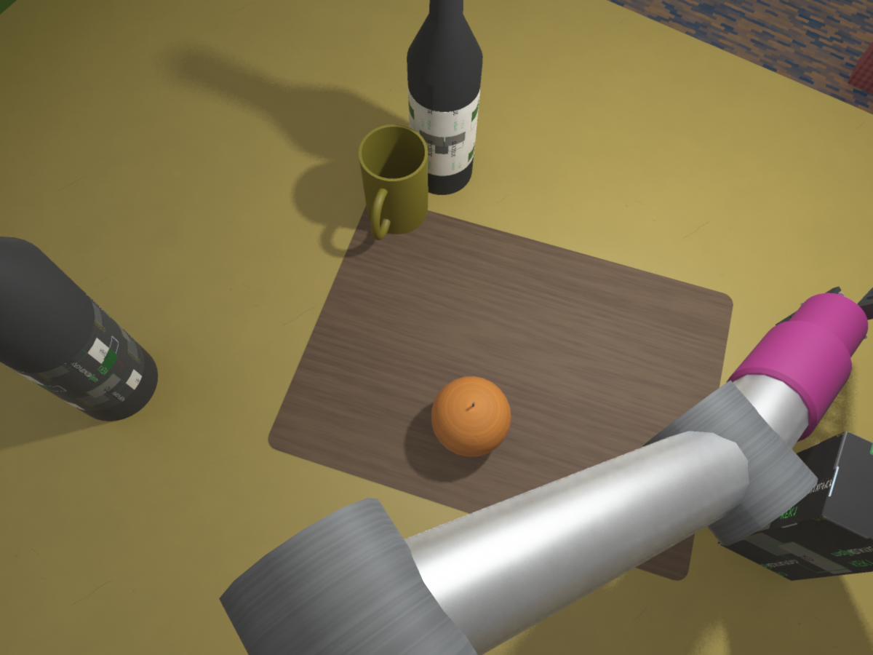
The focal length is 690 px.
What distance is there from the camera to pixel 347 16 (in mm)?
960

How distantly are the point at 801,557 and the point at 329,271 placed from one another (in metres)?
0.554

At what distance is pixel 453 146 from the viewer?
2.506 ft

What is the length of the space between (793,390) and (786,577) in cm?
26.7

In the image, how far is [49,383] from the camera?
61.7cm

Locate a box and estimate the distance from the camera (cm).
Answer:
[823, 517], 50.8 cm

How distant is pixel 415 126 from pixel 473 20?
0.300 metres

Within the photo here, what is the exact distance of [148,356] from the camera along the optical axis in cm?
74.1

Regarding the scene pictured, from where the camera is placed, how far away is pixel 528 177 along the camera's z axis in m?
0.859

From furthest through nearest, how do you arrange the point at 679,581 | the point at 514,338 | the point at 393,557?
the point at 514,338 → the point at 679,581 → the point at 393,557

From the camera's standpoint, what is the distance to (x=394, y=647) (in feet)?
0.858

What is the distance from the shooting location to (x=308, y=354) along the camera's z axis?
76.5cm

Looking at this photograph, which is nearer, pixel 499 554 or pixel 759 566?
pixel 499 554

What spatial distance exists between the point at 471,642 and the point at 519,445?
433mm

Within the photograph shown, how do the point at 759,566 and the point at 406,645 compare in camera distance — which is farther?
the point at 759,566

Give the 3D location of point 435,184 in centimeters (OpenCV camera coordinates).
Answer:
(-0.1, -17.1, 82.9)

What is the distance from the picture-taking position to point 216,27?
0.950 m

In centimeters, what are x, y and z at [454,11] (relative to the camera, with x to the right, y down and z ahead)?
(1.6, -28.3, 62.2)
